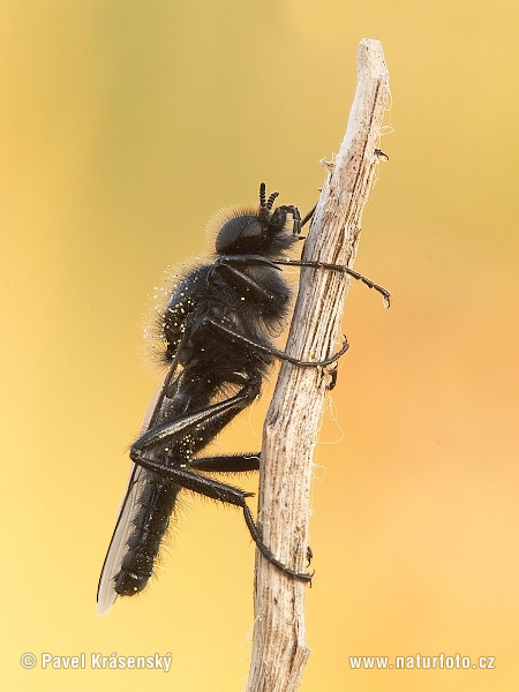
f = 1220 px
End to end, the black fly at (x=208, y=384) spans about 1.2 cm.
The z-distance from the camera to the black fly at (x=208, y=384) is 3.2 cm.
